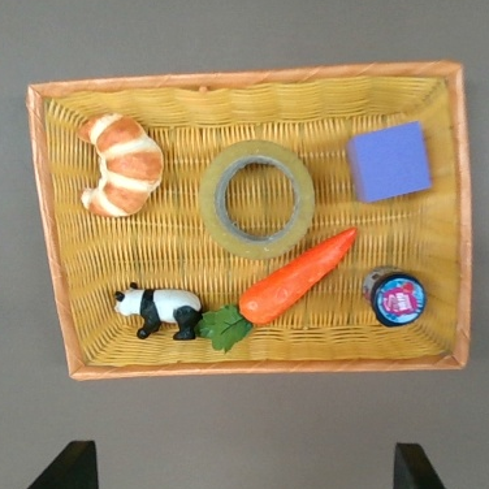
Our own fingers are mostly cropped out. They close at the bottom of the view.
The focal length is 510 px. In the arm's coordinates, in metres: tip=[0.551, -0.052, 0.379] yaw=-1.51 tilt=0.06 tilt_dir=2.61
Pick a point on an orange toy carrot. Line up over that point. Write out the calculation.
Orange toy carrot: at (271, 295)
Going straight down, the gripper lands at: (279, 295)
Offset right in the image: about -0.008 m
Offset up in the image: about 0.000 m
Image right, in the arm's axes = (cos(yaw), sin(yaw)) = (cos(-1.51), sin(-1.51)) = (0.061, -0.998)
Image up, in the arm's axes = (-sin(yaw), cos(yaw)) = (0.998, 0.061)
Move = offset right * image right + offset up * image up = -0.008 * (0.061, -0.998) + 0.000 * (0.998, 0.061) = (0.000, 0.008) m
New position = tip + move = (0.551, -0.052) + (0.000, 0.008) = (0.551, -0.044) m
Length of the move = sqrt(0.000^2 + 0.008^2) = 0.008 m
Lined up before the move (within 0.02 m)? 0.008 < 0.02, so yes
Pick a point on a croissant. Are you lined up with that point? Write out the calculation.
Croissant: at (130, 154)
Going straight down, the gripper lands at: (279, 295)
Offset right in the image: about -0.137 m
Offset up in the image: about 0.142 m
Image right, in the arm's axes = (cos(yaw), sin(yaw)) = (cos(-1.51), sin(-1.51)) = (0.061, -0.998)
Image up, in the arm's axes = (-sin(yaw), cos(yaw)) = (0.998, 0.061)
Move = offset right * image right + offset up * image up = -0.137 * (0.061, -0.998) + 0.142 * (0.998, 0.061) = (0.133, 0.145) m
New position = tip + move = (0.551, -0.052) + (0.133, 0.145) = (0.684, 0.093) m
Length of the move = sqrt(0.133^2 + 0.145^2) = 0.197 m
Lined up (within 0.02 m)? 0.197 >= 0.02, so no
